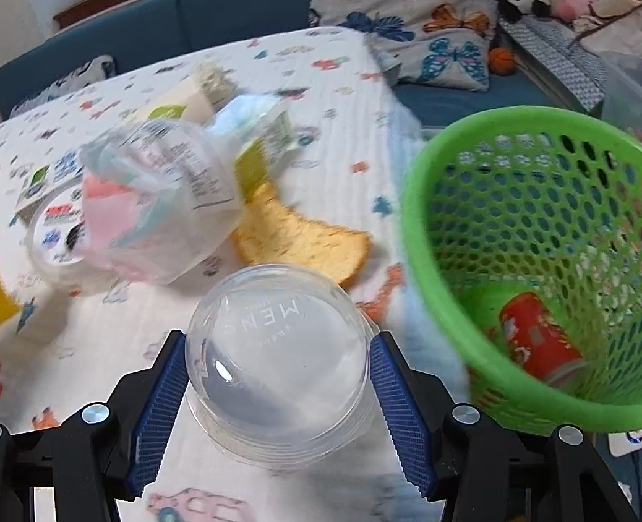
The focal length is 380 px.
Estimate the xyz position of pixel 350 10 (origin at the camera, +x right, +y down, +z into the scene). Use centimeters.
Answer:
(10.7, -73.1, 94.8)

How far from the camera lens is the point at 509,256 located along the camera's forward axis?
0.401 m

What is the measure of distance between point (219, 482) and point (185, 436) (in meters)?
0.030

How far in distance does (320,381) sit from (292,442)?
0.023 meters

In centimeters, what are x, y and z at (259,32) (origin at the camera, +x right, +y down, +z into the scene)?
(-18.9, -76.0, 109.6)

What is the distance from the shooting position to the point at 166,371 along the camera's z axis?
0.093m

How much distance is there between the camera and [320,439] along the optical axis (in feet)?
0.382

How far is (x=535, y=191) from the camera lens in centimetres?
33.2

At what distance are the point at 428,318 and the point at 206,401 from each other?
0.387ft

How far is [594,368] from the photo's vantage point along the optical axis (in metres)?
0.312

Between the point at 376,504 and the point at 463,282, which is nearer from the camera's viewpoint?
the point at 376,504

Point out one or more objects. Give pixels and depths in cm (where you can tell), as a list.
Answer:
- round yogurt tub (57, 239): 21.2 cm
- red can (540, 338): 33.5 cm
- butterfly pillow (407, 10): 92.0 cm
- clear plastic dome lid (277, 363)

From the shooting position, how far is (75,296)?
0.227 metres

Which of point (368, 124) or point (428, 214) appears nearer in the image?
point (428, 214)

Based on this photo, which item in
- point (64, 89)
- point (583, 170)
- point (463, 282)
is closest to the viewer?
point (583, 170)

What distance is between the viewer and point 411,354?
177 mm

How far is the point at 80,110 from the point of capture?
46.4 cm

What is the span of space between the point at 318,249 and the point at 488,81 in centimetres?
96.8
